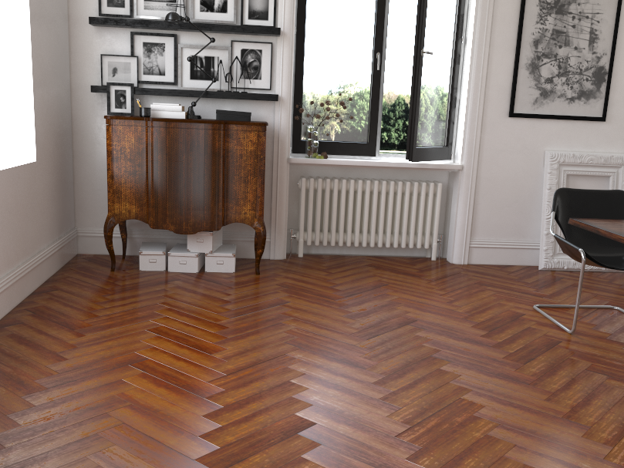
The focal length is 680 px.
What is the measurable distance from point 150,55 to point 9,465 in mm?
3994

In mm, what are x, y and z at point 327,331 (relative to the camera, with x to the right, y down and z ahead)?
(94, 598, 4151)

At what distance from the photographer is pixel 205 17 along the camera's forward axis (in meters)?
5.69

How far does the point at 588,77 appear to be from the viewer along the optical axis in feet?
20.0

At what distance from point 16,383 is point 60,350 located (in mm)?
466

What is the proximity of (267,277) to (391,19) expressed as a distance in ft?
16.5

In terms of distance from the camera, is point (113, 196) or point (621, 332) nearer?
point (621, 332)

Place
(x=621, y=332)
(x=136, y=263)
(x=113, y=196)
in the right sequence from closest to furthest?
1. (x=621, y=332)
2. (x=113, y=196)
3. (x=136, y=263)

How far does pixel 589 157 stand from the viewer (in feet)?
20.2

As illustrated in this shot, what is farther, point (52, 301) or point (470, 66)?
point (470, 66)

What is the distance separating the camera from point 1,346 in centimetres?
365

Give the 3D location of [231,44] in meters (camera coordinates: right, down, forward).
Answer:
(-0.66, -1.57, 5.75)

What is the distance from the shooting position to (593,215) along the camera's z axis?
476cm

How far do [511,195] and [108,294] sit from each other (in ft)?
11.9

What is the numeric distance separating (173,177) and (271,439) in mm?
2940

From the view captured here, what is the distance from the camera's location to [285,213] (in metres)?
6.06

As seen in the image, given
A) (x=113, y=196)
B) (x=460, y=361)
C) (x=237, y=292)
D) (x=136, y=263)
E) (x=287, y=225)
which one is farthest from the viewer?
(x=287, y=225)

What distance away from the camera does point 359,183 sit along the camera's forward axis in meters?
6.20

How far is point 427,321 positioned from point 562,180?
2494 millimetres

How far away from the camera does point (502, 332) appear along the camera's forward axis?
430 cm

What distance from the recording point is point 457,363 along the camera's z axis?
371 centimetres

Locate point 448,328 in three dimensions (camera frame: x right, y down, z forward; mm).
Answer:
(868, 604, 4326)

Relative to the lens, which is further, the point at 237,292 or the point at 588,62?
the point at 588,62
